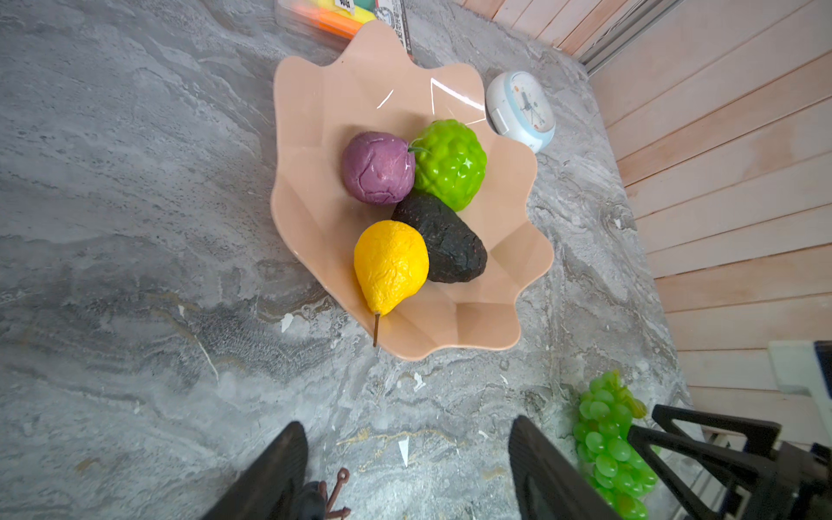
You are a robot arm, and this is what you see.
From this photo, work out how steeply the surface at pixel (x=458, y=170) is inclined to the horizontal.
~41°
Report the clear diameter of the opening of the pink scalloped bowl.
~23.5 centimeters
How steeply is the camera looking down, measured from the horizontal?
~55°
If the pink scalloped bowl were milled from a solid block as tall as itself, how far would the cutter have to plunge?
~5.7 centimeters
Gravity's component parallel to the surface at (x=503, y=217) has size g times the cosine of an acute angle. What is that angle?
~48°
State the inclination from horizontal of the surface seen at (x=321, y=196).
~35°
